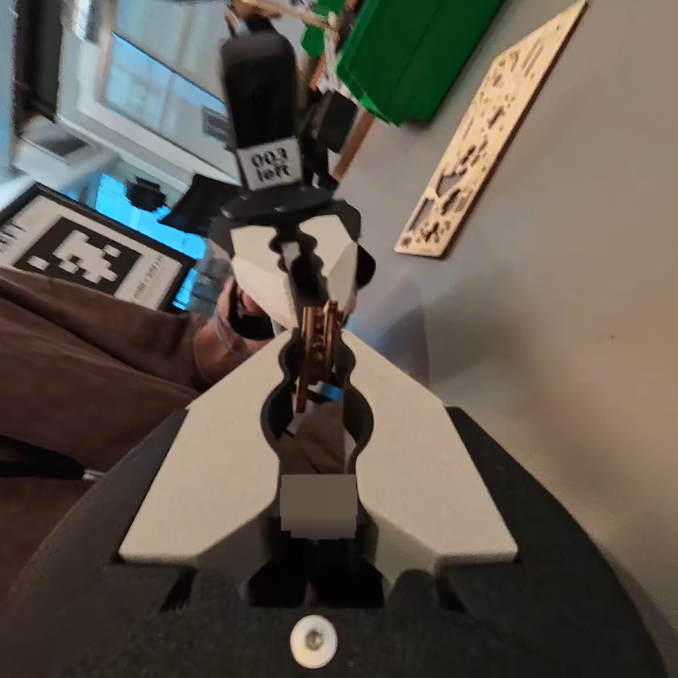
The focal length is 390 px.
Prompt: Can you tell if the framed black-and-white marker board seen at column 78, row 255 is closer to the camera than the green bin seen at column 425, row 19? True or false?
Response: false

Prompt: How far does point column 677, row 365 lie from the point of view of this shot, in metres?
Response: Looking through the camera, point column 677, row 365 is about 0.122 metres away.

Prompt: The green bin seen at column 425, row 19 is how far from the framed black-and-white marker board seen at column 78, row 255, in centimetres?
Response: distance from the framed black-and-white marker board seen at column 78, row 255 to the green bin seen at column 425, row 19 is roughly 62.7 centimetres

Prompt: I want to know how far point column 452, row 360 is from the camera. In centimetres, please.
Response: Point column 452, row 360 appears at a camera distance of 22.1 centimetres.

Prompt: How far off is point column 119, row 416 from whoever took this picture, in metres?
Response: The depth of point column 119, row 416 is 0.299 metres.

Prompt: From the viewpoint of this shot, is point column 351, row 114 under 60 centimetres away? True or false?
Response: false

